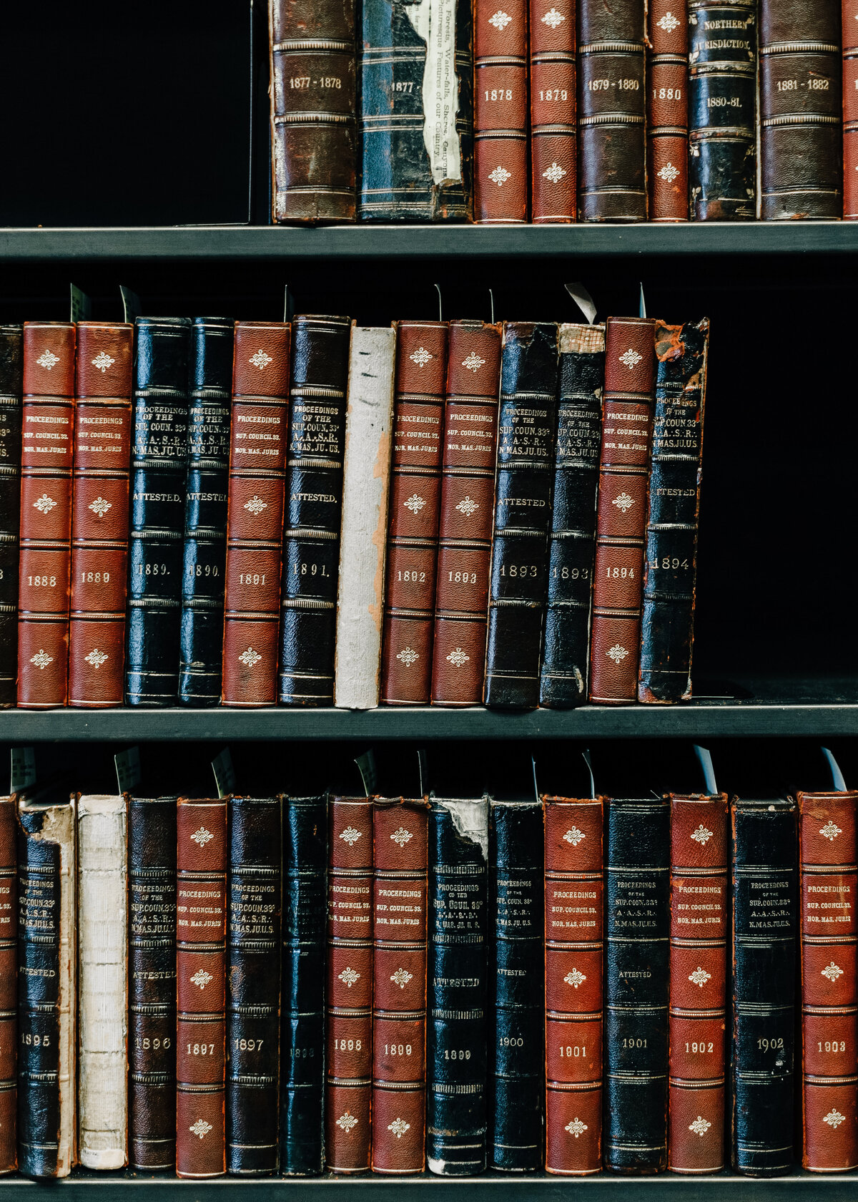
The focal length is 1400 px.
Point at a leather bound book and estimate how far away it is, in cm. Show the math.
Position in the image: (312, 509)
Opposite edges: (304, 703), (322, 318)
Size in the image = √((322 − 304)² + (703 − 318)²) = 385 px
True size ≈ 24.0 cm
Distance = focal length × true size / size in the image = 1400 × 24.0 / 385 = 87.3 cm
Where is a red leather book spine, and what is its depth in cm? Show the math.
Position in the image: (201, 988)
Opposite edges: (197, 1175), (201, 800)
Size in the image = √((201 − 197)² + (1175 − 800)²) = 375 px
True size ≈ 23.5 cm
Distance = focal length × true size / size in the image = 1400 × 23.5 / 375 = 87.7 cm
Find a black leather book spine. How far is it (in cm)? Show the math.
Position in the image: (204, 512)
Opposite edges: (197, 703), (211, 318)
Size in the image = √((211 − 197)² + (703 − 318)²) = 385 px
True size ≈ 24.1 cm
Distance = focal length × true size / size in the image = 1400 × 24.1 / 385 = 87.6 cm
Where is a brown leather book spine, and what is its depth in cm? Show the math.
Position in the image: (623, 509)
Opposite edges: (612, 703), (633, 318)
Size in the image = √((633 − 612)² + (703 − 318)²) = 386 px
True size ≈ 24.2 cm
Distance = focal length × true size / size in the image = 1400 × 24.2 / 386 = 87.8 cm
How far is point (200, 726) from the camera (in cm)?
86.5
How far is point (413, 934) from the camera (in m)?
0.88
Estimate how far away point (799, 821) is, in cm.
87.8
